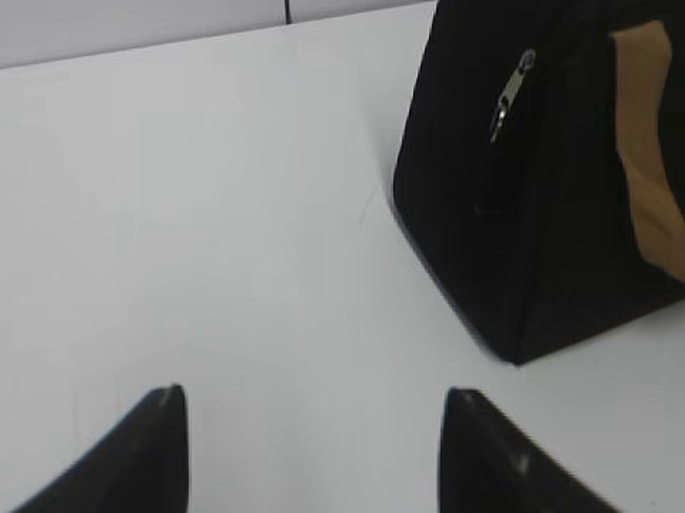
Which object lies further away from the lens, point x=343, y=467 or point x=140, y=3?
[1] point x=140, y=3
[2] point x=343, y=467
[1] point x=140, y=3

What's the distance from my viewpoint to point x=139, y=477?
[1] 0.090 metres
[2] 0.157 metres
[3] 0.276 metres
[1] 0.090 metres

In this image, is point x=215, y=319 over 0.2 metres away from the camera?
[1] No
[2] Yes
[2] Yes

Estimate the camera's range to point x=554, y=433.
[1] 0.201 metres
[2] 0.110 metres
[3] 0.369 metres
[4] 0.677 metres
[3] 0.369 metres

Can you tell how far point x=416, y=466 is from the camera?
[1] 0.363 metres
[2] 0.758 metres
[1] 0.363 metres

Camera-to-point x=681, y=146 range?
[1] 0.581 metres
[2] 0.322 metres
[2] 0.322 metres

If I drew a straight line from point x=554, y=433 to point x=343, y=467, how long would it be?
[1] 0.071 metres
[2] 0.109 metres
[2] 0.109 metres

